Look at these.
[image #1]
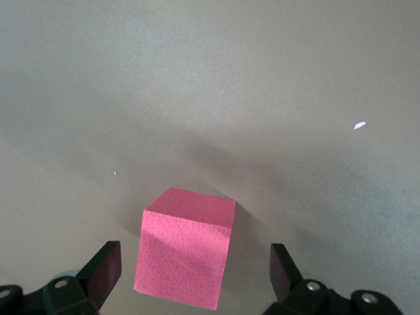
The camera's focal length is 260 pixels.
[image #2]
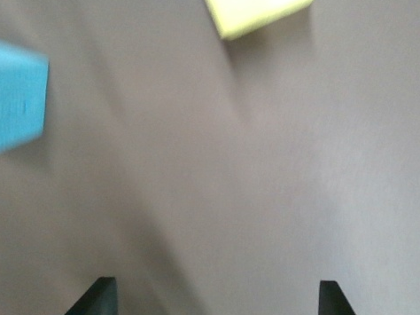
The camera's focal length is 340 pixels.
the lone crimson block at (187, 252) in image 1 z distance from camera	16.8 cm
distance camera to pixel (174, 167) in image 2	29.0 cm
